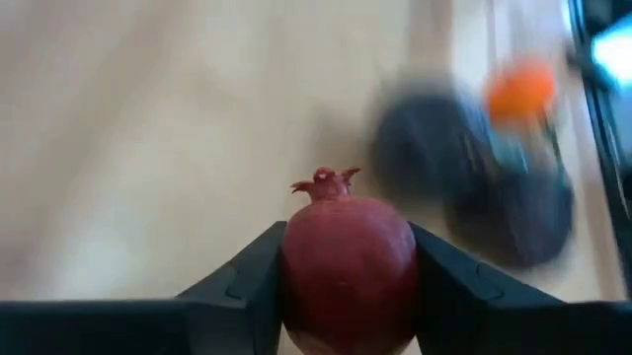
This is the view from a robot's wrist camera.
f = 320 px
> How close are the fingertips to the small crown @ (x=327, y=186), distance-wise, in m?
approximately 0.023 meters
